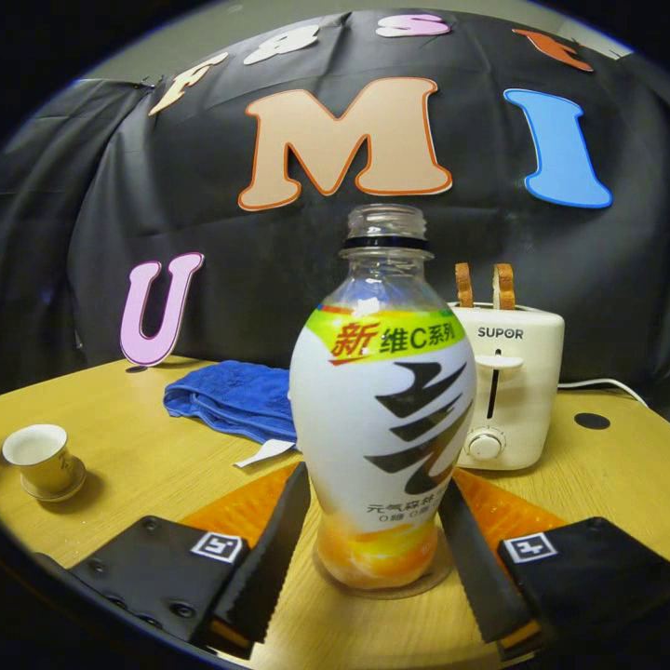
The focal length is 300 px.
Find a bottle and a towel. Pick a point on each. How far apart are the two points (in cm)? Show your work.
Bottle: at (383, 368), depth ≈ 7.9 cm
Towel: at (231, 392), depth ≈ 41.2 cm
Offset across the image ≈ 24.0 cm
Depth offset = 41.2 − 7.9 = 33.3 cm
Straight-line distance = √(offset across the image² + depth offset²) = √(24.0² + 33.3²) = 41.0 cm
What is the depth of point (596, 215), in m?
0.380
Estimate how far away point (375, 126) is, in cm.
40.3
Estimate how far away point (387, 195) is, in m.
0.458
